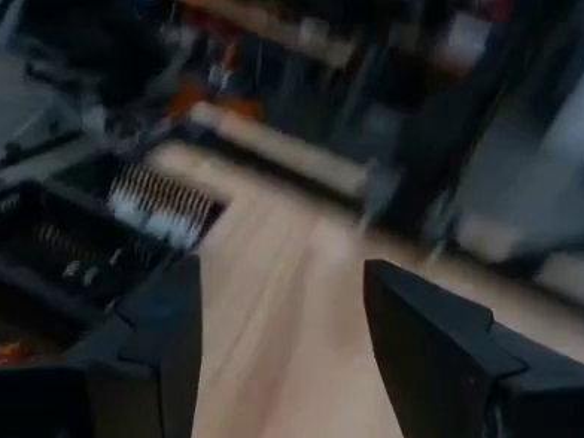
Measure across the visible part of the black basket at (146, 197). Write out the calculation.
True size ~ 15.2 cm
Edge pixels: (78, 163), (208, 229)
Size in pixels = sqrt((208 - 78)**2 + (229 - 163)**2) = 146 px
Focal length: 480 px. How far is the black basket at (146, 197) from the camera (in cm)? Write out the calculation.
Distance = focal length * true size / size in pixels = 480 * 15.2 / 146 = 50.0 cm
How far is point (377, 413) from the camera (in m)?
0.388
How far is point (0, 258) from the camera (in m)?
0.394
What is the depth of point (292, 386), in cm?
38.2
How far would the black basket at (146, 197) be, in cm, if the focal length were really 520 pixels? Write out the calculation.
Distance = focal length * true size / size in pixels = 520 * 15.2 / 146 = 54.1 cm
